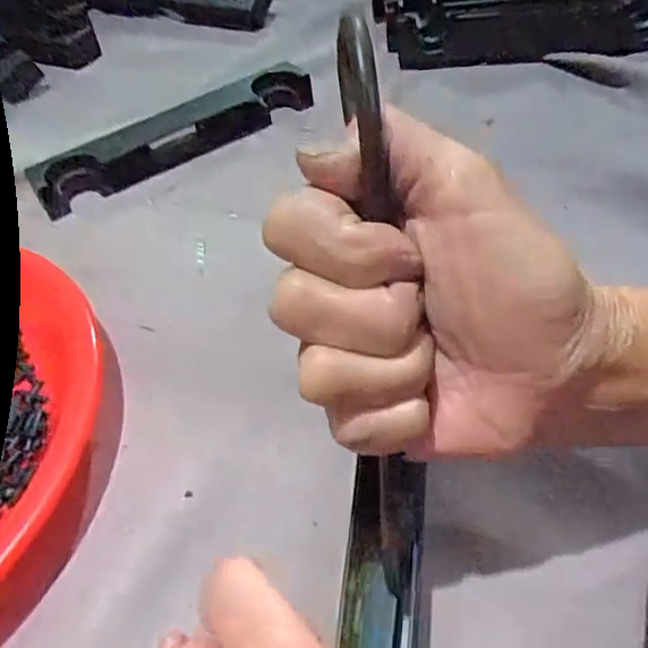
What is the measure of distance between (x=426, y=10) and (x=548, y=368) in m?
0.396

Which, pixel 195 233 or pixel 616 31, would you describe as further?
pixel 616 31

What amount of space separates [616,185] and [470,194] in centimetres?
24.3

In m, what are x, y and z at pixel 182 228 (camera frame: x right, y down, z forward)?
(-0.082, -0.056, 0.403)

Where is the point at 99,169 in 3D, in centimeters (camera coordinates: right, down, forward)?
(-14.2, -9.8, 43.9)

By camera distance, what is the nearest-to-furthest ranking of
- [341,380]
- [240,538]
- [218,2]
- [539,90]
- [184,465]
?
[341,380], [240,538], [184,465], [539,90], [218,2]

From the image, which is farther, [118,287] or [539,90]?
[539,90]

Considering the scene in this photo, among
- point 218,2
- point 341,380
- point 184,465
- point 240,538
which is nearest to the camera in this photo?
point 341,380

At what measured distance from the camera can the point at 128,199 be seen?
16.95 inches

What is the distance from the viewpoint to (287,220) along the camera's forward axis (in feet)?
0.622

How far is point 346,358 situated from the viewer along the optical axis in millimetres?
192

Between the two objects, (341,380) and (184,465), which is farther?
(184,465)

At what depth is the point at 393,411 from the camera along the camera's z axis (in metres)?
0.197

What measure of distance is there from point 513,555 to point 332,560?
67mm

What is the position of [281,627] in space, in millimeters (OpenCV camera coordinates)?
(-9, 62, 141)

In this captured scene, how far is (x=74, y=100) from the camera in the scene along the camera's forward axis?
0.544m

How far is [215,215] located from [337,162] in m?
0.233

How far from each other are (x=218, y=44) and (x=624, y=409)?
0.479m

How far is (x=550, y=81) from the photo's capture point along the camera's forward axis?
469 millimetres

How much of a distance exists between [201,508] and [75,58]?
435 millimetres

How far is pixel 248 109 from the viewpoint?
0.465 meters

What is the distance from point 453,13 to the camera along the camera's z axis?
0.501m

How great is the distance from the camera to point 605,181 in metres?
0.391
